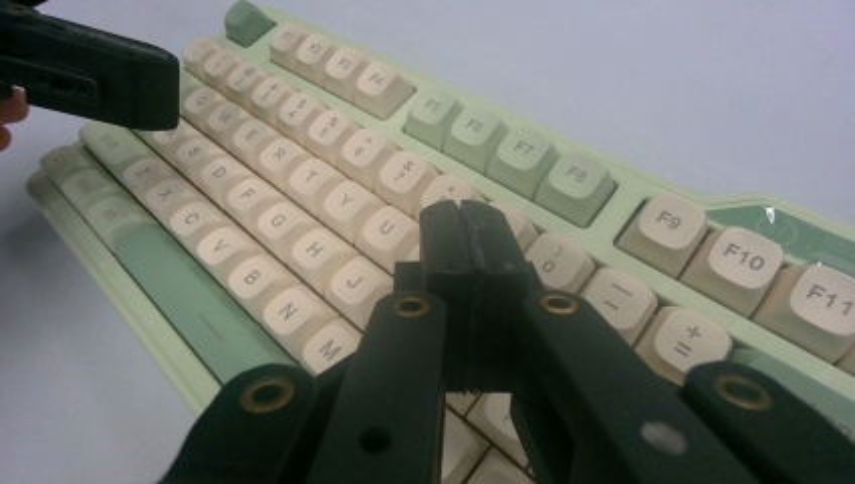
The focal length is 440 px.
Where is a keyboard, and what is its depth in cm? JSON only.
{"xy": [236, 218], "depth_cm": 15.5}
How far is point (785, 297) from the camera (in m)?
0.10
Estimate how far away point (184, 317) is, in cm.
13.6
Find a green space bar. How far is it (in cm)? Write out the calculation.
Position in the image: (220, 331)
Edges: (178, 330), (220, 288)
Apparent span = √((220 − 178)² + (330 − 288)²) = 59 px
Physical span ≈ 1.8 cm
Distance = focal length × physical span ÷ apparent span = 440 × 1.8 ÷ 59 = 13.4 cm
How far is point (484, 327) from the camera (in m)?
0.08
